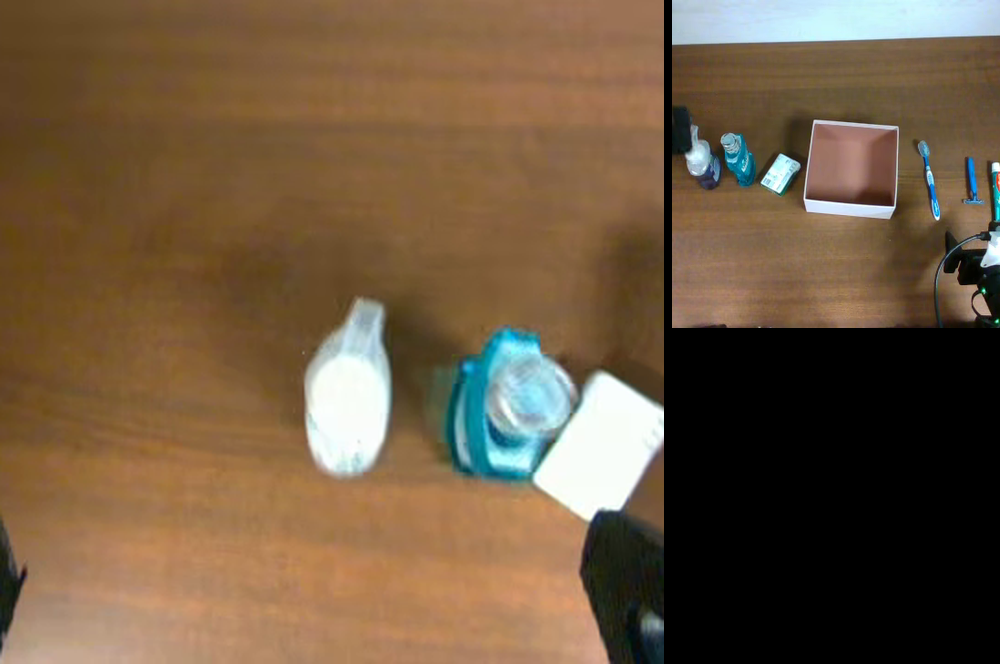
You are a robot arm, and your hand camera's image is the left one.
**lateral offset of the teal bottle at pixel [508, 403] from the gripper fingers (centimetres)? Say it as you would aloud.**
Right by nine centimetres.

**What is the depth value of the green-and-white packet at pixel [604, 443] (centimetres)? Say it as you would aloud.**
Thirty-eight centimetres.

**Estimate the left/right move needed to align the gripper with the green-and-white packet at pixel [604, 443]. (in centimetres) Say it as you would aloud.**
Right by nineteen centimetres.

**how much further does the gripper need to advance to be level with the teal bottle at pixel [508, 403]
(in centimetres) Say it as you would aloud.**
Fifteen centimetres.

